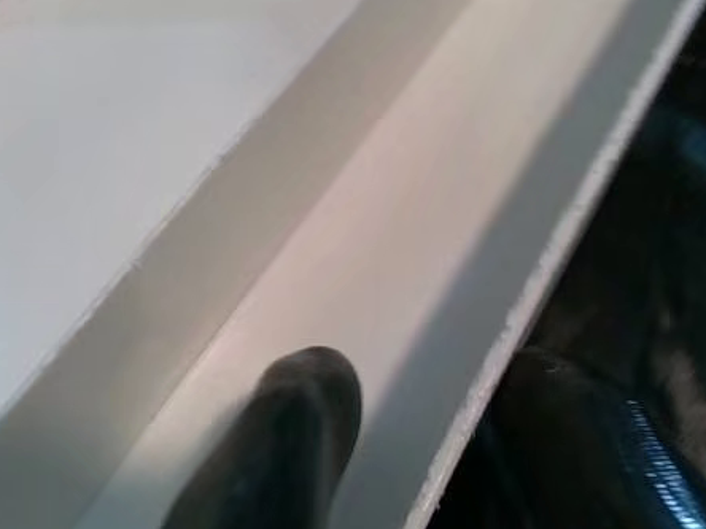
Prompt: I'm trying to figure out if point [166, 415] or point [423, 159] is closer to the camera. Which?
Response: Point [166, 415].

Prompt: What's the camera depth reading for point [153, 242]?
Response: 11.7 centimetres.

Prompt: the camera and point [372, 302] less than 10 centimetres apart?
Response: No.

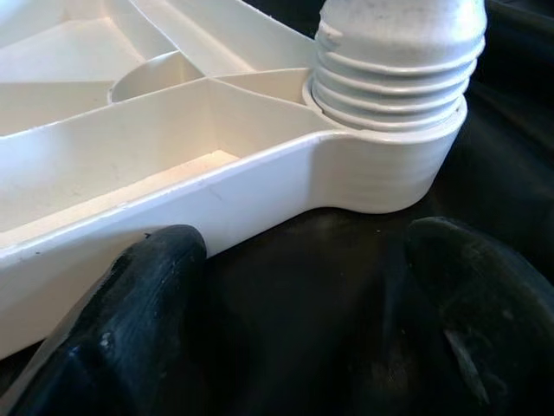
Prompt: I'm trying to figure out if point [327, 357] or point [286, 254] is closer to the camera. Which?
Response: Point [327, 357].

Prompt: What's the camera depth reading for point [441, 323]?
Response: 8.2 centimetres.

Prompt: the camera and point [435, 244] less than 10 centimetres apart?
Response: Yes.

